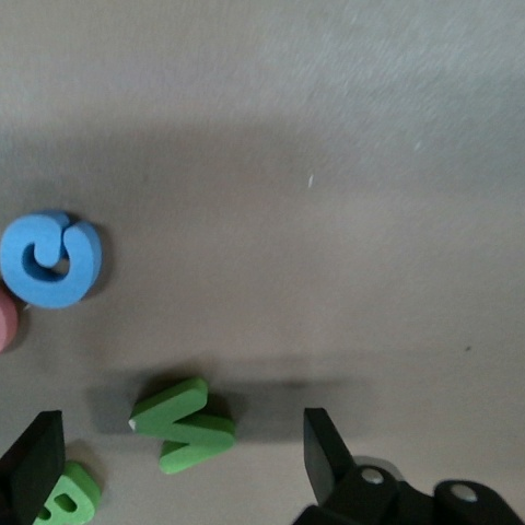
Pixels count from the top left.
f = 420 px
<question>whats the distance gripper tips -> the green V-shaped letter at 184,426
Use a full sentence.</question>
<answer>The gap between the jaw tips and the green V-shaped letter at 184,426 is about 0.012 meters.</answer>
